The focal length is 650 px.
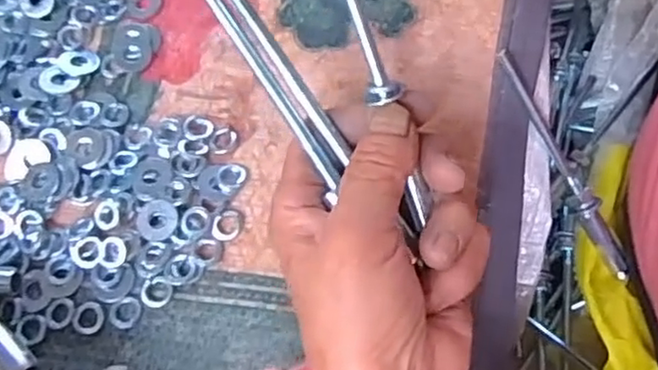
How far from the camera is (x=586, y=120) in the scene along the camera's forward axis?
1.422 feet

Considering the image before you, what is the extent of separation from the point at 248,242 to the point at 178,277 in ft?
0.109

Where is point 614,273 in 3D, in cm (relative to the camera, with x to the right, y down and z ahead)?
(16.0, 5.0, 35.9)

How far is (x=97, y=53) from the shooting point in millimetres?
337

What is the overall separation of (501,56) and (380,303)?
0.561 feet

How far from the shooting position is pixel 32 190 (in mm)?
308

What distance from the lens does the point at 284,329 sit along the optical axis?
0.911 feet

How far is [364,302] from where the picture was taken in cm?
21.6

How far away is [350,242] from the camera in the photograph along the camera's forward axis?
221 mm

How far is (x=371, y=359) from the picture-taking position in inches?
8.48

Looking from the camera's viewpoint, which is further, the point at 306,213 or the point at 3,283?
the point at 3,283

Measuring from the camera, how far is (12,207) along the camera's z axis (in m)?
0.307

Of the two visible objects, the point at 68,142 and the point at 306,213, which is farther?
the point at 68,142

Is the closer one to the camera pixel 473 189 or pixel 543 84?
pixel 473 189

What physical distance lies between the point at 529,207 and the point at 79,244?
224 mm

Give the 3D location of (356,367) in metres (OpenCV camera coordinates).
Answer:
(0.009, 0.060, 0.218)

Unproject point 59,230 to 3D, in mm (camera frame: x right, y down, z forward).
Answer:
(-121, 20, 302)

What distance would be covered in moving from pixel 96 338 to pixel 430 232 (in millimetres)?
151

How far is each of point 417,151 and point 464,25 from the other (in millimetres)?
120

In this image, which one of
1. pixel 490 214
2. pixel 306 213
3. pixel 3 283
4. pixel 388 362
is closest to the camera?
pixel 388 362

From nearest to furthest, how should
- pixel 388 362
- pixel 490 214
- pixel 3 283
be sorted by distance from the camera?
pixel 388 362
pixel 3 283
pixel 490 214

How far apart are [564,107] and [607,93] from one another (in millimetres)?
29

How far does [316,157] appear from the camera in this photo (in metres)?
0.254
